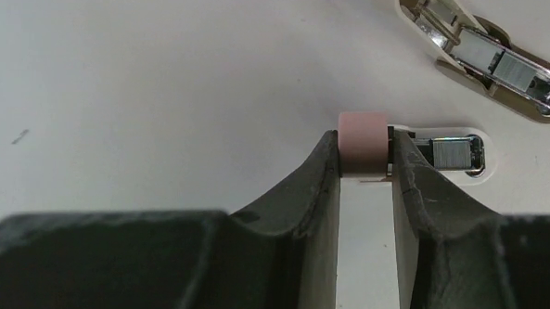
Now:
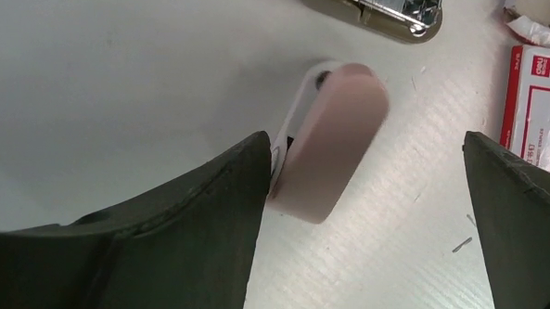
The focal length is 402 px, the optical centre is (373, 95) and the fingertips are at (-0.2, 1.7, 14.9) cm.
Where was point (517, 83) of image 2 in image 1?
out of view
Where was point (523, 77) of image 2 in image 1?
out of view
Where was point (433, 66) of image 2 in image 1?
out of view
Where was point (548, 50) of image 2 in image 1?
out of view
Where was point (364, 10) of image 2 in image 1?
[492, 84]
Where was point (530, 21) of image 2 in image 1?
out of view
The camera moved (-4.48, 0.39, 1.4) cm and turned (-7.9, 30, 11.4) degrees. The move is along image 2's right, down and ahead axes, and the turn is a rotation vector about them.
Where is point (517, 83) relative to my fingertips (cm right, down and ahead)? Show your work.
Match in image 1: out of view, so can't triangulate
Estimated depth ≈ 19.9 cm
Right of the camera = (x − centre x) × depth / focal length = (517 − 373) × 19.9 / 402 = 7.1 cm
Down from the camera = (y − centre y) × depth / focal length = (83 − 95) × 19.9 / 402 = -0.6 cm
Offset = (right, down, depth) − fingertips = (7.1, -0.6, 19.9) − (-0.2, 1.7, 14.9) = (7.3, -2.3, 5.0) cm
If I closed now, would that point be between the fingertips? no
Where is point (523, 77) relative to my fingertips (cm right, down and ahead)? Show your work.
Match in image 1: out of view, so can't triangulate
Estimated depth ≈ 19.7 cm
Right of the camera = (x − centre x) × depth / focal length = (523 − 373) × 19.7 / 402 = 7.4 cm
Down from the camera = (y − centre y) × depth / focal length = (77 − 95) × 19.7 / 402 = -0.9 cm
Offset = (right, down, depth) − fingertips = (7.4, -0.9, 19.7) − (-0.2, 1.7, 14.9) = (7.6, -2.6, 4.8) cm
If I closed now, would that point be between the fingertips? no
